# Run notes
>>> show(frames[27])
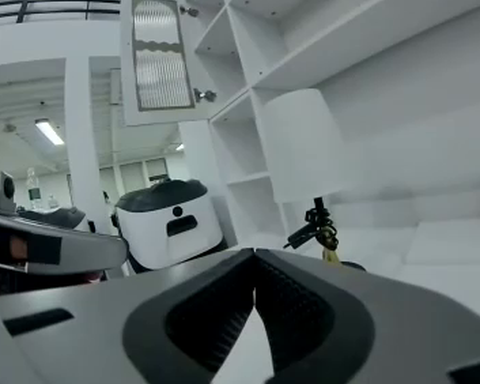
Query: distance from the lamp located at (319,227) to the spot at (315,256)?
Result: The straight-line distance between the lamp located at (319,227) and the spot at (315,256) is 19.8 centimetres.
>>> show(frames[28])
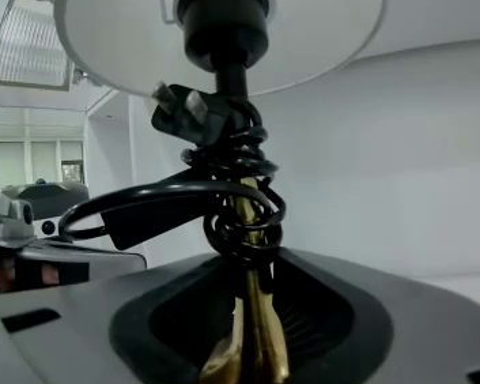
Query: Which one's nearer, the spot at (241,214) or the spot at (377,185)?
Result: Of the spot at (241,214) and the spot at (377,185), nearest the camera position is the spot at (241,214).
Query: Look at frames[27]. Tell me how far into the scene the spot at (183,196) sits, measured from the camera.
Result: The distance between the camera and the spot at (183,196) comes out to 105.4 centimetres.
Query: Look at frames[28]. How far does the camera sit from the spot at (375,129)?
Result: The camera is separated from the spot at (375,129) by 30.4 centimetres.
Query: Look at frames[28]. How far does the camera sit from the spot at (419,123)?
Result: In camera coordinates, the spot at (419,123) has a depth of 25.7 centimetres.
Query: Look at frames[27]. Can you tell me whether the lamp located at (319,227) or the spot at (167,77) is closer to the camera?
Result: When the lamp located at (319,227) and the spot at (167,77) are compared by distance to the camera, the closer is the lamp located at (319,227).
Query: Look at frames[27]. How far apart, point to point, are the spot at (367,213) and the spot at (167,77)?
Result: The straight-line distance between the spot at (367,213) and the spot at (167,77) is 82.5 centimetres.
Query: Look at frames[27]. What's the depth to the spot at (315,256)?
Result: The distance between the camera and the spot at (315,256) comes out to 51.9 centimetres.
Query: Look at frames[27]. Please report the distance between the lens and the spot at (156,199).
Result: The spot at (156,199) sits 99.3 centimetres from the camera.
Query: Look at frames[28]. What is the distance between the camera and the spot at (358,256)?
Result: The spot at (358,256) lies at roughly 36.8 centimetres from the camera.
